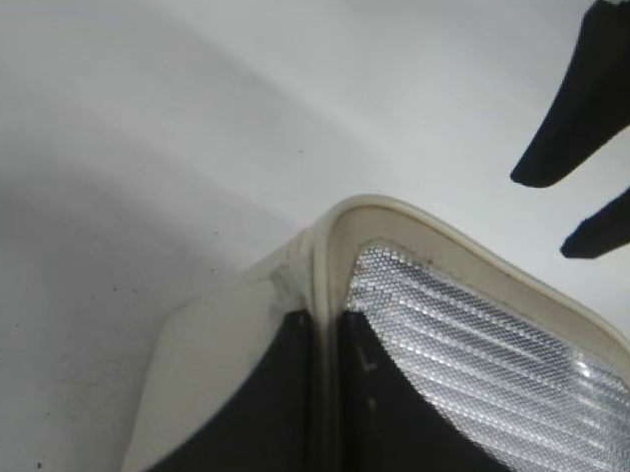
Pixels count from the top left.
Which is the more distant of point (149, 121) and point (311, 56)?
Probably point (311, 56).
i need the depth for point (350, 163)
Point (350, 163) sits about 31.1 cm away.
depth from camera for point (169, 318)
Approximately 23.7 cm.
